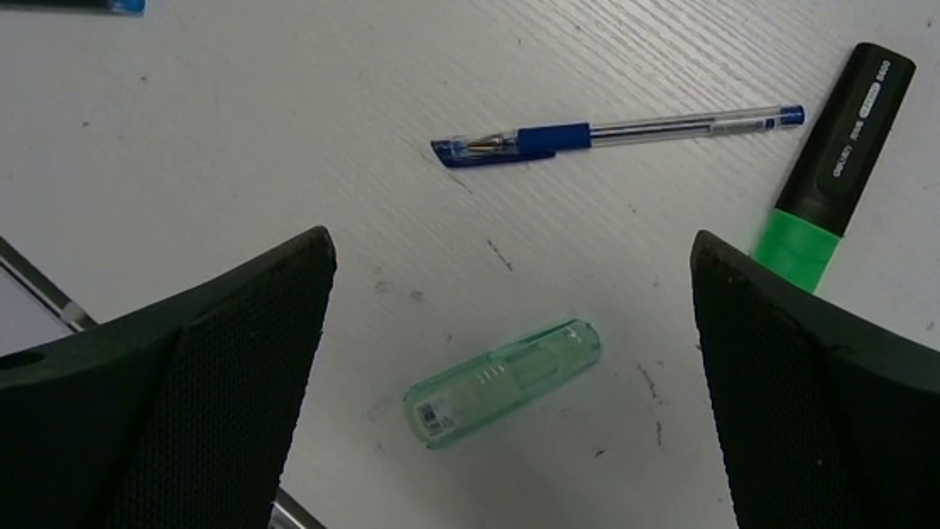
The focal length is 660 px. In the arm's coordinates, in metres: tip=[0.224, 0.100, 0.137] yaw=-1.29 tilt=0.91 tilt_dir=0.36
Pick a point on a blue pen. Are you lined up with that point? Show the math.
Blue pen: at (524, 144)
Spot straight below the gripper: (554, 216)
Gap right in the picture ≈ -0.013 m
Gap up in the picture ≈ 0.029 m
Picture right, in the arm's axes = (cos(yaw), sin(yaw)) = (cos(-1.29), sin(-1.29)) = (0.277, -0.961)
Picture up, in the arm's axes = (-sin(yaw), cos(yaw)) = (0.961, 0.277)
Move = gap right × picture right + gap up × picture up = -0.013 × (0.277, -0.961) + 0.029 × (0.961, 0.277) = (0.024, 0.021) m
Target = tip + move = (0.224, 0.100) + (0.024, 0.021) = (0.248, 0.121) m
Length of the move = √(0.024² + 0.021²) = 0.032 m
Lined up (within 0.02 m)? 0.032 ≥ 0.02, so no
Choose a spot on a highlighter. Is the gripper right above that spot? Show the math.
Highlighter: at (817, 201)
Spot straight below the gripper: (554, 216)
Gap right in the picture ≈ 0.100 m
Gap up in the picture ≈ 0.008 m
Picture right, in the arm's axes = (cos(yaw), sin(yaw)) = (cos(-1.29), sin(-1.29)) = (0.277, -0.961)
Picture up, in the arm's axes = (-sin(yaw), cos(yaw)) = (0.961, 0.277)
Move = gap right × picture right + gap up × picture up = 0.100 × (0.277, -0.961) + 0.008 × (0.961, 0.277) = (0.035, -0.094) m
Target = tip + move = (0.224, 0.100) + (0.035, -0.094) = (0.259, 0.006) m
Length of the move = √(0.035² + (-0.094)²) = 0.100 m
Lined up (within 0.02 m)? 0.100 ≥ 0.02, so no
